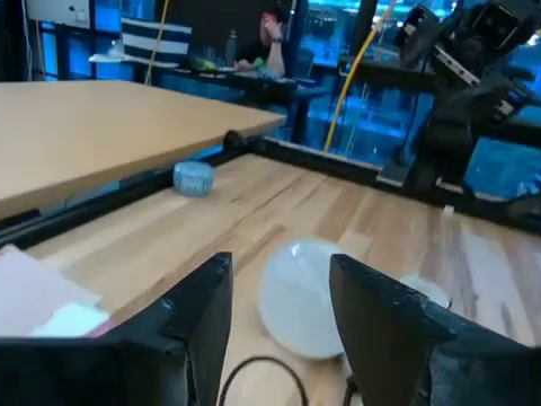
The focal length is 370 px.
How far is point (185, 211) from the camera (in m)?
0.529
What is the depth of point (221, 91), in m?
2.519
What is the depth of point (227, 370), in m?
0.285
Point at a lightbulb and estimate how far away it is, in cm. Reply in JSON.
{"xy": [300, 300], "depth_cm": 32.3}
